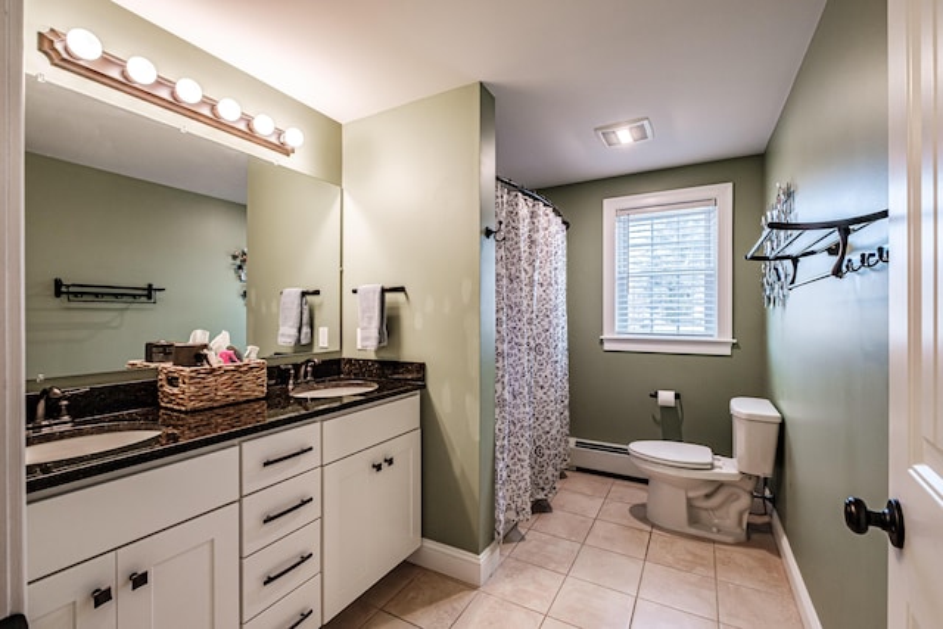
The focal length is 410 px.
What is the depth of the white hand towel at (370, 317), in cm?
210.2
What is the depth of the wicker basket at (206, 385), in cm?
150.1
